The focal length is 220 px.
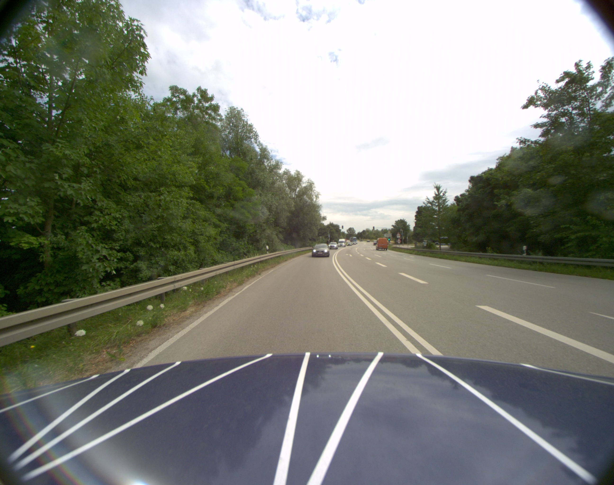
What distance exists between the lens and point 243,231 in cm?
1432

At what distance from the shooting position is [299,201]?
1467 inches

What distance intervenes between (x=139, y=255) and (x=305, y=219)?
3091 cm

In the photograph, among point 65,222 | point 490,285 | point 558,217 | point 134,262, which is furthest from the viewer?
point 558,217

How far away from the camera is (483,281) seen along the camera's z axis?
919 centimetres

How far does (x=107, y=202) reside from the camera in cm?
652

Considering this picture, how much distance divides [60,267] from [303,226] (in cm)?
3493

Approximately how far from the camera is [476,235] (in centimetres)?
2786

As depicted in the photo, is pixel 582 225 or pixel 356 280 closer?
pixel 356 280

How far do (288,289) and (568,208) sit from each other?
637 inches

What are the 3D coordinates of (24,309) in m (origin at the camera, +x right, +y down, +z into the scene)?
(-5.99, 1.36, 4.55)

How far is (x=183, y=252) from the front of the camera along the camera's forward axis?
8401mm

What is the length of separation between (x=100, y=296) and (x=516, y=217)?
31313mm

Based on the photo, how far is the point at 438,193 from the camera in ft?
96.1

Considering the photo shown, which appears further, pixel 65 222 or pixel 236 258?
pixel 236 258

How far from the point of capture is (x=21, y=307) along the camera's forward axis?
456 centimetres

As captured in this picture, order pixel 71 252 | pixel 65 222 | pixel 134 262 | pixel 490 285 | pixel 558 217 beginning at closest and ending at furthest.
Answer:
pixel 71 252 → pixel 65 222 → pixel 134 262 → pixel 490 285 → pixel 558 217

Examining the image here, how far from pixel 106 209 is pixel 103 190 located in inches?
112

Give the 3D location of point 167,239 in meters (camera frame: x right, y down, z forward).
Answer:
(-4.55, -0.18, 6.96)

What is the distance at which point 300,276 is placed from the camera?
10.7m

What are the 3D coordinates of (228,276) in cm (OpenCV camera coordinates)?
(-340, 136, 920)

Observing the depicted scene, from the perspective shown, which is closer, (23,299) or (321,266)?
(23,299)

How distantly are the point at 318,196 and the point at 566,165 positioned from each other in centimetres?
3099
